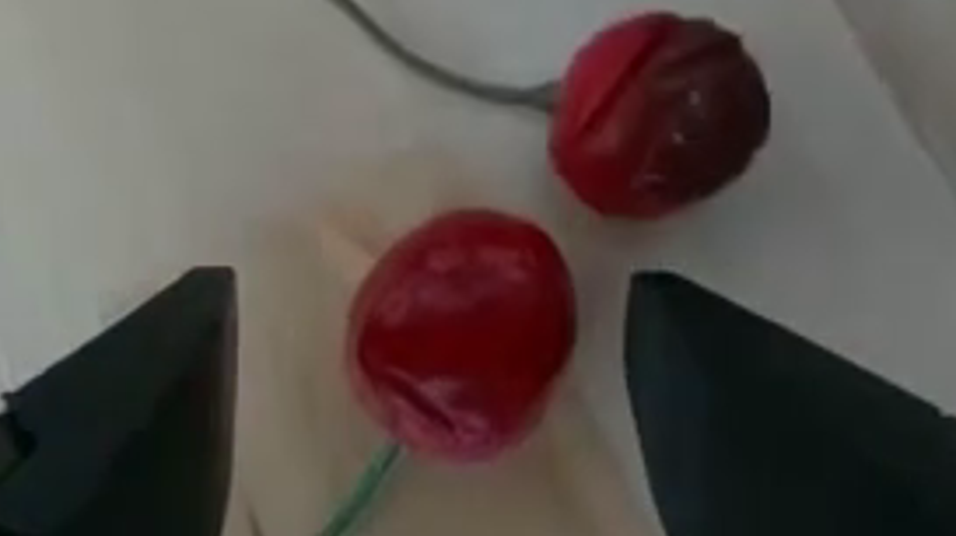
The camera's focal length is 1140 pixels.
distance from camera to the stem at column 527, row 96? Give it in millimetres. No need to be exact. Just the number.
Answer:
125
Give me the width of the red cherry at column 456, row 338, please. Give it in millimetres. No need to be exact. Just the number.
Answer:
20
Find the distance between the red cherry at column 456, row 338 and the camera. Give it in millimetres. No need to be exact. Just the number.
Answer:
103
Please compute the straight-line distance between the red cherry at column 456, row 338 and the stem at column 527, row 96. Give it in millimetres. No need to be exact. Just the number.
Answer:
33
